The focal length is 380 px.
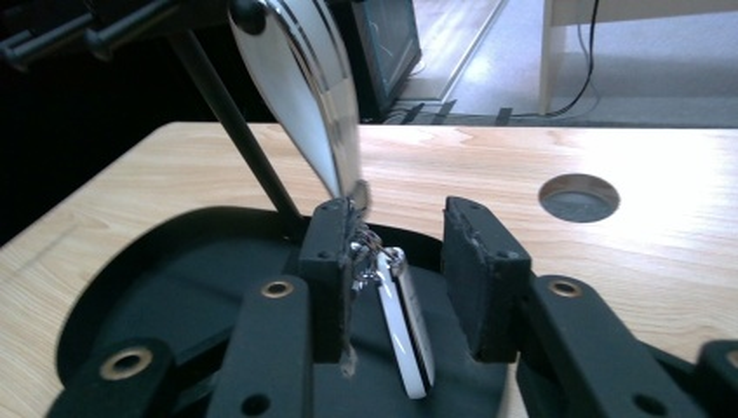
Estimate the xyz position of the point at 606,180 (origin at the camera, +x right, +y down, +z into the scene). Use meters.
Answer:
(0.166, -0.020, 0.262)

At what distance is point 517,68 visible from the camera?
5.955ft

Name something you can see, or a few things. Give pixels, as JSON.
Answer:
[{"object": "metal keychain", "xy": [305, 79]}]

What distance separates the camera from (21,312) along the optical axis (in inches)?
12.87

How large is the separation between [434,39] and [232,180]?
2283mm

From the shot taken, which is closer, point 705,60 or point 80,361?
point 80,361

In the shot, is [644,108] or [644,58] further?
[644,58]

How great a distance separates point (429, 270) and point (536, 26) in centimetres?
231.5

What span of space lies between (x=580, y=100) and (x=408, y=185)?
144.7 cm

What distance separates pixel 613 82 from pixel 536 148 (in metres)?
1.507

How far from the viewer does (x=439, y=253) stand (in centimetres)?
22.3

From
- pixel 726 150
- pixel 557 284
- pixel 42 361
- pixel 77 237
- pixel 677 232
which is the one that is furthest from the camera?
pixel 77 237

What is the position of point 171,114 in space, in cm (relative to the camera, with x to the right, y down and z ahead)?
(-54.4, -26.1, 104.0)

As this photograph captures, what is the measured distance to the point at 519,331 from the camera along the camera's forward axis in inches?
2.93

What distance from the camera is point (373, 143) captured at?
0.374 metres

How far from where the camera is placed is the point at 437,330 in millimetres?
212

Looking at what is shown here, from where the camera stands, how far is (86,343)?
271mm

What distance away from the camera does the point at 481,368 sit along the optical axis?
0.191 meters
